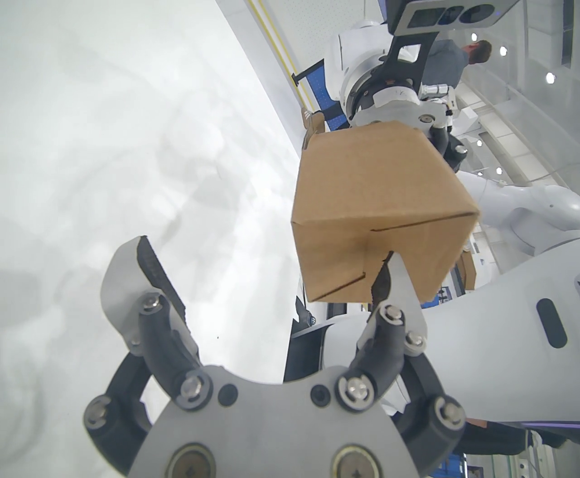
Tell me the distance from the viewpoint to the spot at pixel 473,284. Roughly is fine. 1.55 m
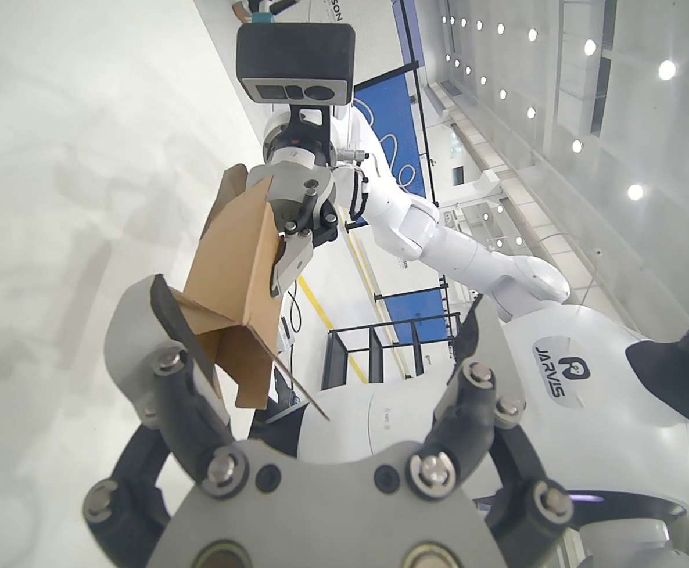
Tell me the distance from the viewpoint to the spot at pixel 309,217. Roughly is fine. 0.21 m
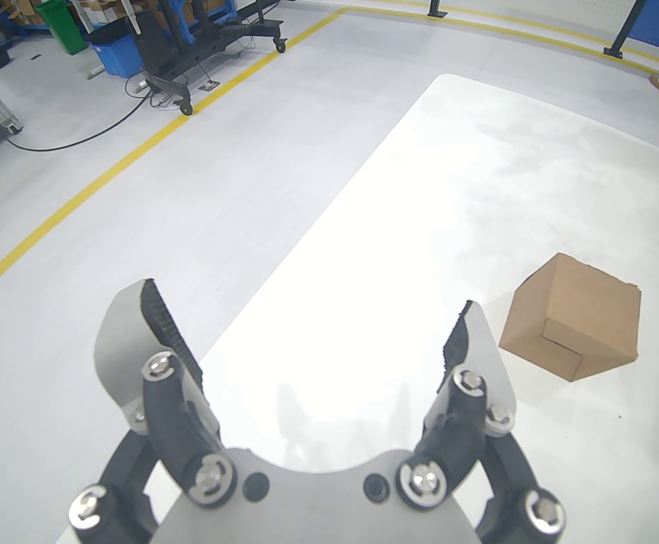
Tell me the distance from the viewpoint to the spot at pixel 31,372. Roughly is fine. 0.92 m
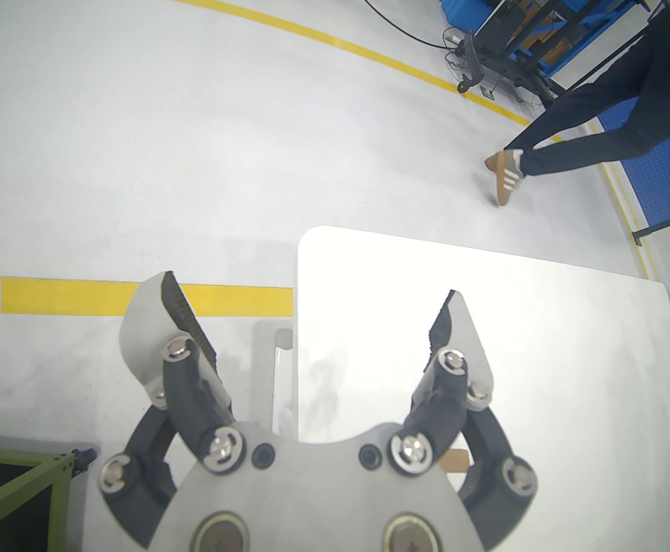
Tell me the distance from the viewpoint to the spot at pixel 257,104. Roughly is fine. 1.05 m
